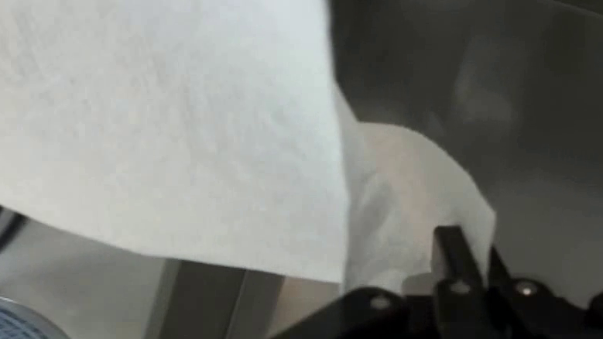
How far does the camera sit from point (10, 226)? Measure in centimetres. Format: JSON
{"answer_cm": 26.8}
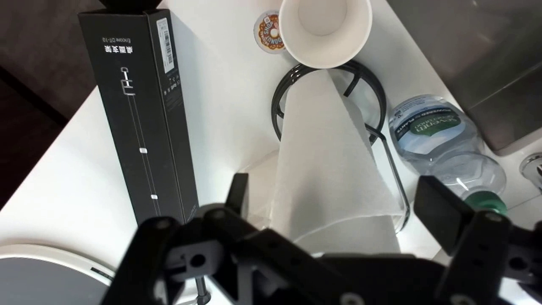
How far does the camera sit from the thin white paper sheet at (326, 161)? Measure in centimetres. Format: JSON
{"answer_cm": 22.4}
